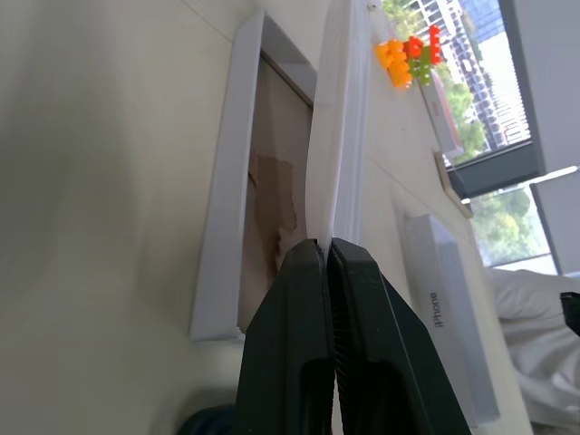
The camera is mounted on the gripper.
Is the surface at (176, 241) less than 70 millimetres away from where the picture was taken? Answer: no
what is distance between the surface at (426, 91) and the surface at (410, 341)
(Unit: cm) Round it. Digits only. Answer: 66
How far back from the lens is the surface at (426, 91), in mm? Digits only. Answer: 634
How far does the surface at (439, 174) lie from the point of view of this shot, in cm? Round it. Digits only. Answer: 56
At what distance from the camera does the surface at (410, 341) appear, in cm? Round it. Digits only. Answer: 6
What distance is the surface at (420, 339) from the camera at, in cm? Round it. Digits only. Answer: 6
